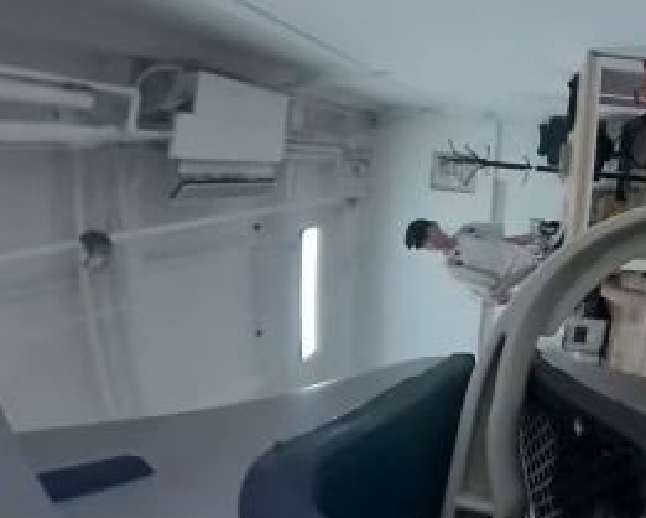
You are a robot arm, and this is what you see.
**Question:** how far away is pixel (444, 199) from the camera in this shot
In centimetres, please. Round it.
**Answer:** Estimated at 337 centimetres.

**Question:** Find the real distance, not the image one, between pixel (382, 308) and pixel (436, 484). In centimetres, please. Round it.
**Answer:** Looks like 403 centimetres.

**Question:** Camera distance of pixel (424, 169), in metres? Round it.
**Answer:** Roughly 3.43 metres.

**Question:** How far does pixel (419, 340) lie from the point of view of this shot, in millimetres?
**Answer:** Maybe 3857 millimetres.

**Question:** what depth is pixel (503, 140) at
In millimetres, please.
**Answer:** Approximately 2909 millimetres.

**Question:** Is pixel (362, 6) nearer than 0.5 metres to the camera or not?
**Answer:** No

